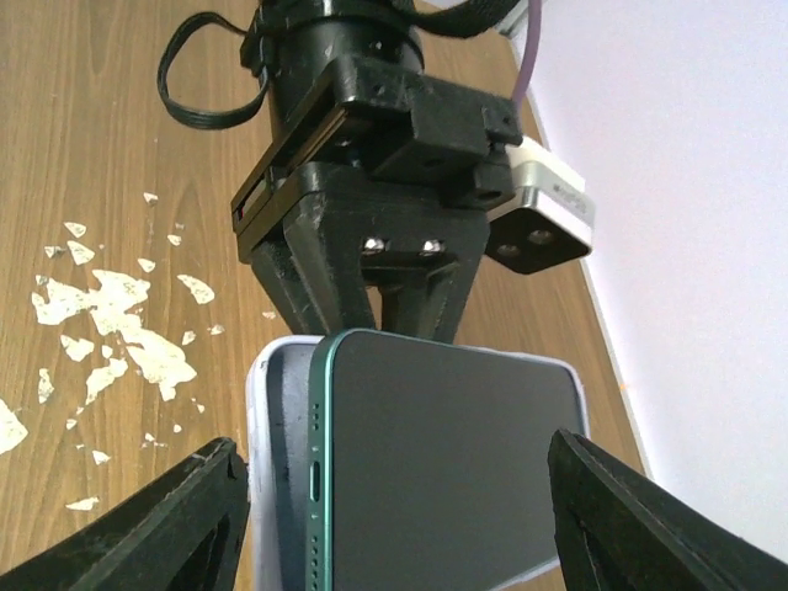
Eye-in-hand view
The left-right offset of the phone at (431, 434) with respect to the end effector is 0.9 centimeters to the right.
